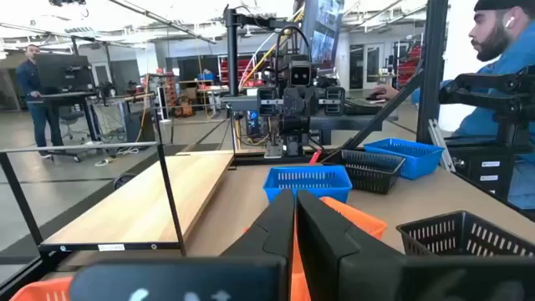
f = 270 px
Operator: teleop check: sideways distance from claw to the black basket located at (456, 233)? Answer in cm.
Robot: 24.3 right
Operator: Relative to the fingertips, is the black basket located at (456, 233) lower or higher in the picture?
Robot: lower
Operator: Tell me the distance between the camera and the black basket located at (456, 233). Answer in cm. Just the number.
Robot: 36.5
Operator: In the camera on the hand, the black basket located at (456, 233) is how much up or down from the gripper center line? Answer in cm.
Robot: 17.2 down
